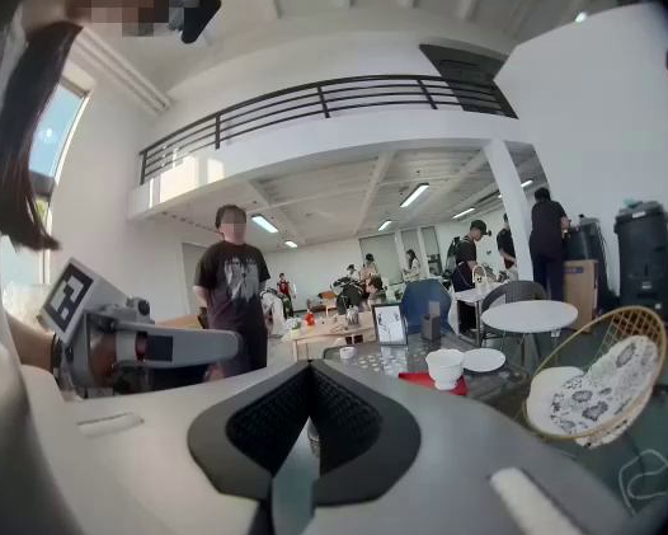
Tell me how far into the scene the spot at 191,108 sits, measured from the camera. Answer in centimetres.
about 212 centimetres
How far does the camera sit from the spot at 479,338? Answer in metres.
about 1.89 metres
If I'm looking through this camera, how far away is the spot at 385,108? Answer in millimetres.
about 2090 millimetres
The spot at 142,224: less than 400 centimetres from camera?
yes
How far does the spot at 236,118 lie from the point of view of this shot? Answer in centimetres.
about 212 centimetres
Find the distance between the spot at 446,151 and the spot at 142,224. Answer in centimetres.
about 512 centimetres
